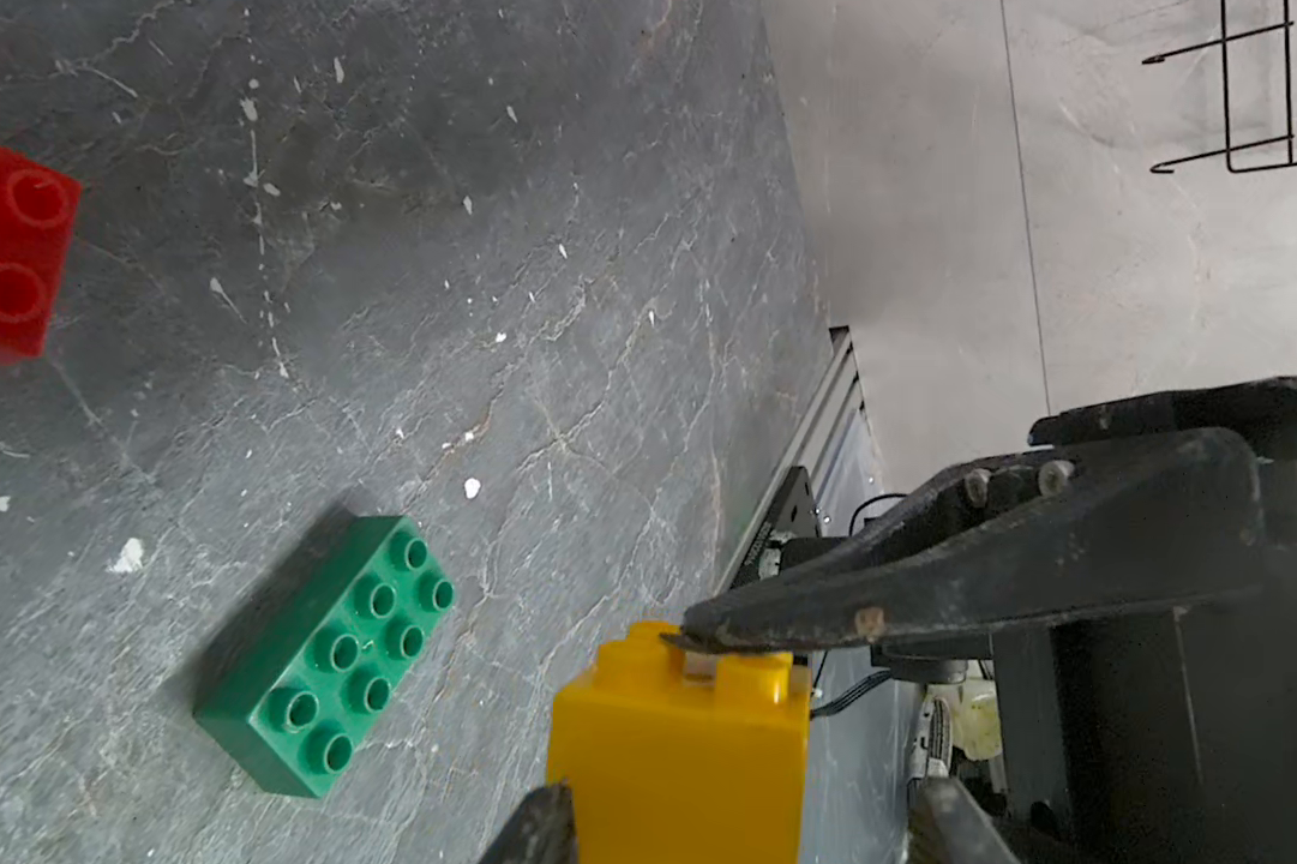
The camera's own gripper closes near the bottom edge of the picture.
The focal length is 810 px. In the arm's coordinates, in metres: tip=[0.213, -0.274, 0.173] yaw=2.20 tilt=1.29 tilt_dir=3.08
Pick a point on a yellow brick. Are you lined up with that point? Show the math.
Yellow brick: pixel (677, 756)
Going straight down, the gripper lands at: (666, 832)
Error right in the image ≈ -0.004 m
Error up in the image ≈ 0.009 m
Image right, in the arm's axes = (cos(yaw), sin(yaw)) = (cos(2.20), sin(2.20)) = (-0.589, 0.808)
Image up, in the arm's axes = (-sin(yaw), cos(yaw)) = (-0.808, -0.589)
Move = error right × image right + error up × image up = -0.004 × (-0.589, 0.808) + 0.009 × (-0.808, -0.589) = (-0.005, -0.009) m
Target = tip + move = (0.213, -0.274) + (-0.005, -0.009) = (0.208, -0.283) m
Length of the move = √((-0.005)² + (-0.009)²) = 0.010 m
Lined up (within 0.02 m)? 0.010 < 0.02, so yes
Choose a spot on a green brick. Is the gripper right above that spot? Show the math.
Green brick: pixel (293, 711)
Going straight down, the gripper lands at: (666, 832)
Error right in the image ≈ 0.049 m (as if seen from straight overhead; perspective puts the point's pixel left of the landing spot)
Error up in the image ≈ 0.014 m
Image right, in the arm's axes = (cos(yaw), sin(yaw)) = (cos(2.20), sin(2.20)) = (-0.589, 0.808)
Image up, in the arm's axes = (-sin(yaw), cos(yaw)) = (-0.808, -0.589)
Move = error right × image right + error up × image up = 0.049 × (-0.589, 0.808) + 0.014 × (-0.808, -0.589) = (-0.040, 0.031) m
Target = tip + move = (0.213, -0.274) + (-0.040, 0.031) = (0.173, -0.243) m
Length of the move = √((-0.040)² + 0.031²) = 0.051 m
Lined up (within 0.02 m)? 0.051 ≥ 0.02, so no
